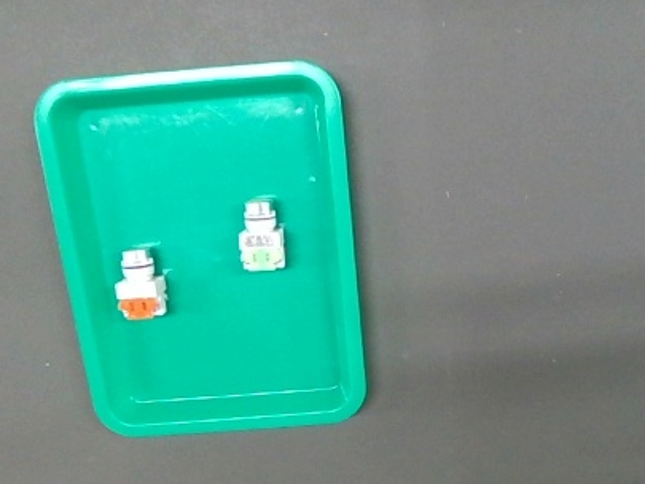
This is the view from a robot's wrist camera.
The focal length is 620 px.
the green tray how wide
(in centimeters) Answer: 26.1
